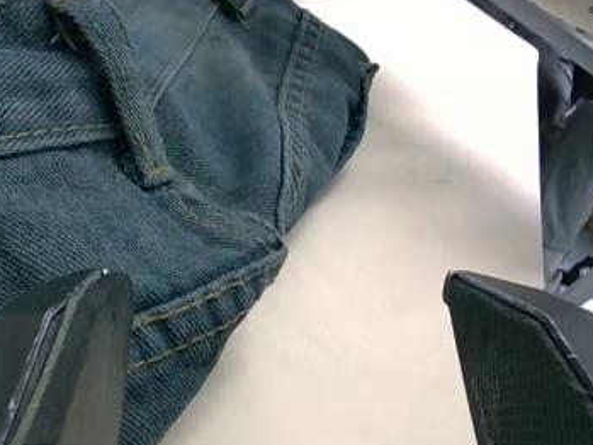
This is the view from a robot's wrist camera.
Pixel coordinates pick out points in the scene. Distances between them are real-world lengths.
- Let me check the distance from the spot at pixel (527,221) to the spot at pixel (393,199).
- 0.090m.
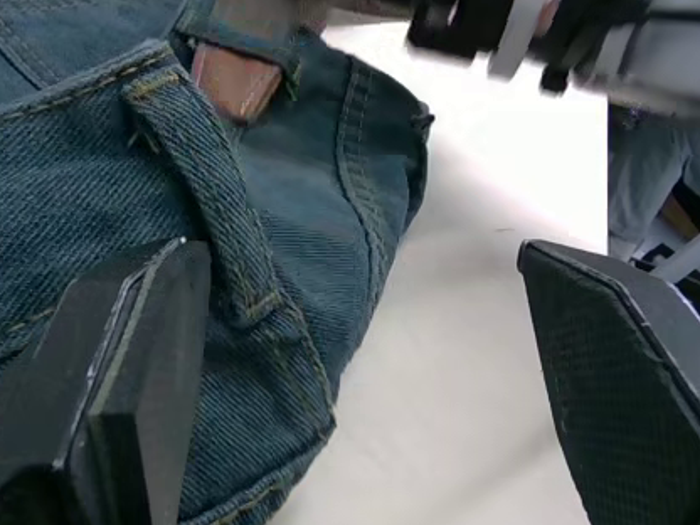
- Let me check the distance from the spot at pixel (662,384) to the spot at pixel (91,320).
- 0.056m.
